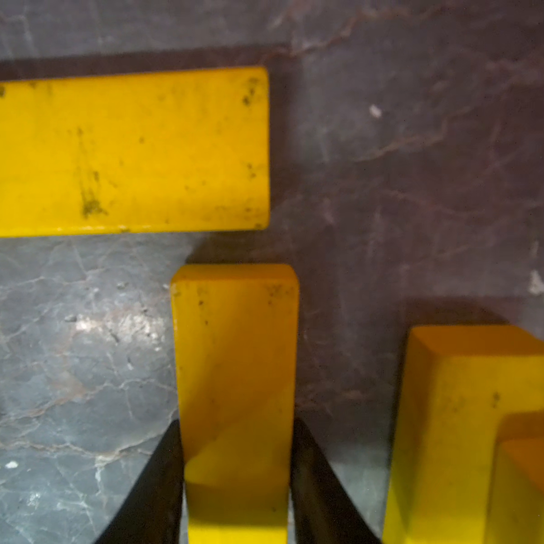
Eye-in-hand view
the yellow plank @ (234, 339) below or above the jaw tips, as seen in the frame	Above.
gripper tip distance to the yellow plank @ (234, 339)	4.0cm.
